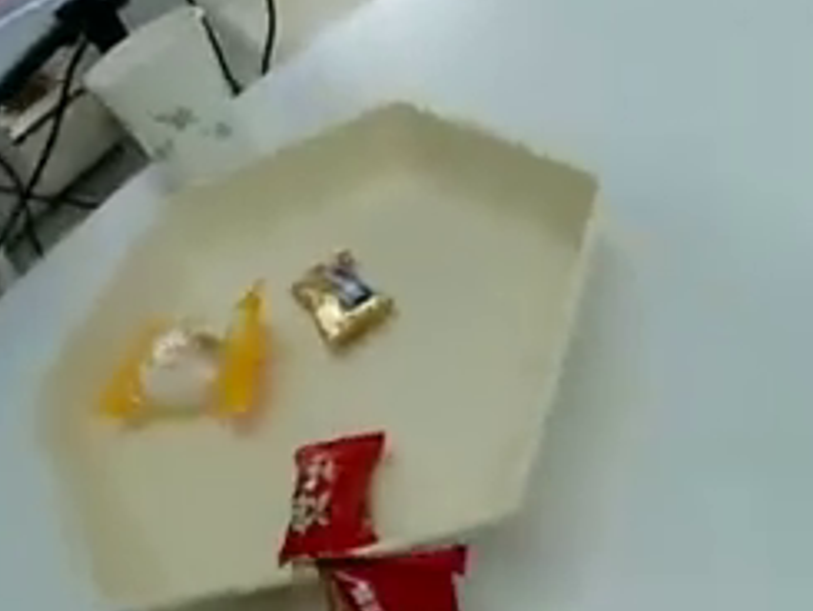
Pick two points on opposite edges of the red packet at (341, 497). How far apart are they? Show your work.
Actual span: about 2.2 cm
Endpoints: (292, 493), (371, 501)
Span in the image = sqrt((371 - 292)^2 + (501 - 493)^2) = 79 px
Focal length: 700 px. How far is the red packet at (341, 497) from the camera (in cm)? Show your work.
Depth = focal length * actual span / span in the image = 700 * 2.2 / 79 = 19.5 cm
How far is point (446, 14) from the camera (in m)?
0.420
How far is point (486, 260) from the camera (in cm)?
24.6
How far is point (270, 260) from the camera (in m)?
0.292
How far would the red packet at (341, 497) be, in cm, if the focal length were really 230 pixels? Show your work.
Depth = focal length * actual span / span in the image = 230 * 2.2 / 79 = 6.4 cm
